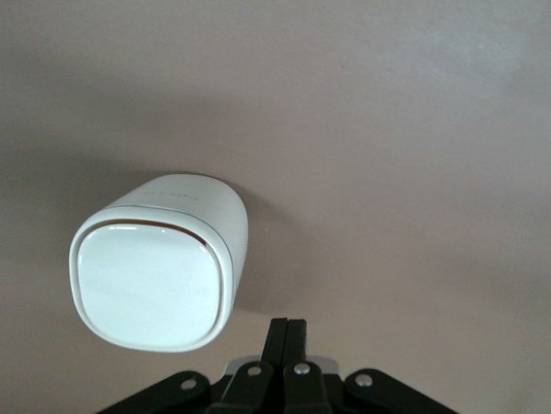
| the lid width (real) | 0.12 m |
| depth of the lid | 0.29 m |
